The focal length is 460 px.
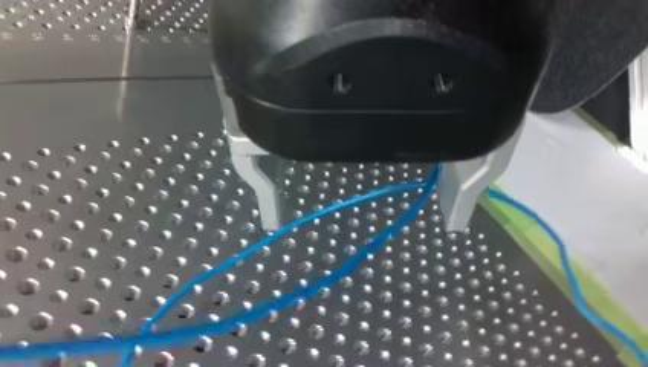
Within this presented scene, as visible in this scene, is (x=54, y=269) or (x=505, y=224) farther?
(x=505, y=224)

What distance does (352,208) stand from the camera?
1.149ft

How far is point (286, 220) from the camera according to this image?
31.5 centimetres

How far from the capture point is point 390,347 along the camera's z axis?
0.276 meters

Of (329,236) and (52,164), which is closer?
(52,164)

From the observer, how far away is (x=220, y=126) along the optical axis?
358mm

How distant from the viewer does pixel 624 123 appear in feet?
2.330

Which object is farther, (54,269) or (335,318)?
(335,318)

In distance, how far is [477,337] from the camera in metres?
0.310

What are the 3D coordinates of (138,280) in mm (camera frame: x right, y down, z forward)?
(-99, 43, 242)

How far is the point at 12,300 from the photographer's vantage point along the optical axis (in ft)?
0.692

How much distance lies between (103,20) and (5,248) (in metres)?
0.245

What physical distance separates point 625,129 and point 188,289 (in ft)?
2.350

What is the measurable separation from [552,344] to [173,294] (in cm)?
26.3

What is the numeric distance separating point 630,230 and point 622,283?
0.373 ft

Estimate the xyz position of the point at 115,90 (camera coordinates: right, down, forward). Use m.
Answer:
(-0.155, -0.078, 0.338)

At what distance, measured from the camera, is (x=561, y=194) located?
1.671 feet

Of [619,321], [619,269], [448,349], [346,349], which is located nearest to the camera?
[346,349]

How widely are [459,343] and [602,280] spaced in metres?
0.205

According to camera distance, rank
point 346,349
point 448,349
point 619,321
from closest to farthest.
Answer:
point 346,349 < point 448,349 < point 619,321

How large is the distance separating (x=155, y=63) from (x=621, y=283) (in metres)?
0.457

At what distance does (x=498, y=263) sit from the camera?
37.6cm

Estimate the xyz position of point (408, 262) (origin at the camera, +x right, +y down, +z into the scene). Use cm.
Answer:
(5.7, 4.6, 33.4)
